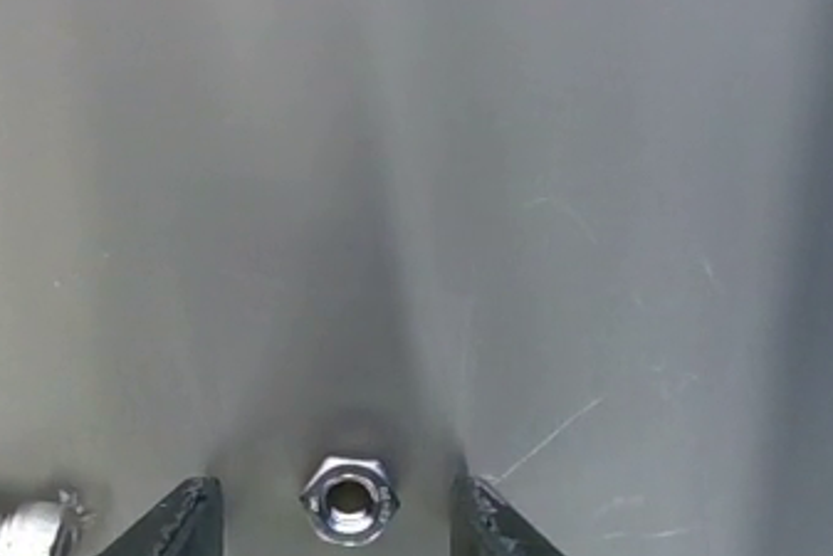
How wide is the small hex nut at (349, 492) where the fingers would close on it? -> 0.6 inches
